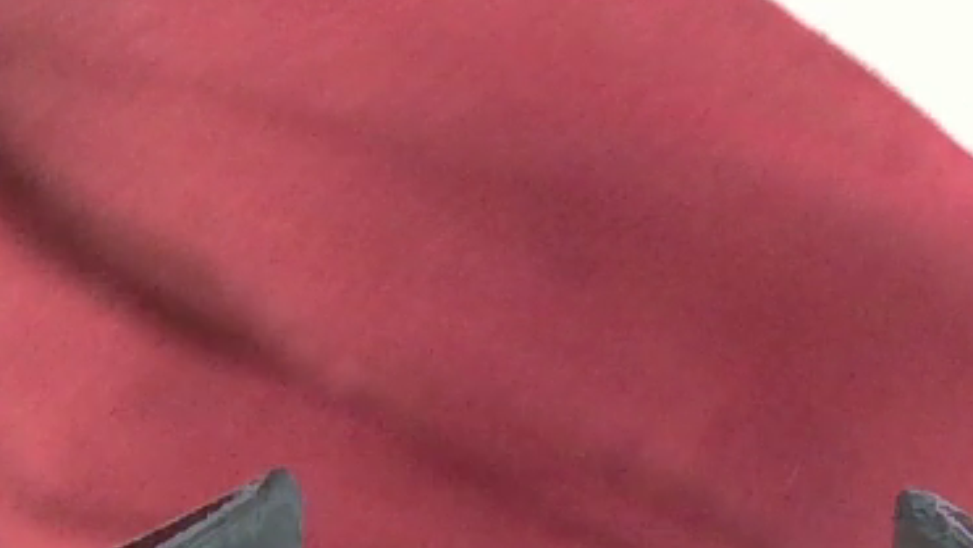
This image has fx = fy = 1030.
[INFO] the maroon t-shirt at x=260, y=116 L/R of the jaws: Left
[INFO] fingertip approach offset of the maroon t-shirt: 8.0 cm
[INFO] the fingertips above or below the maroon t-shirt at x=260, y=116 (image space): Below
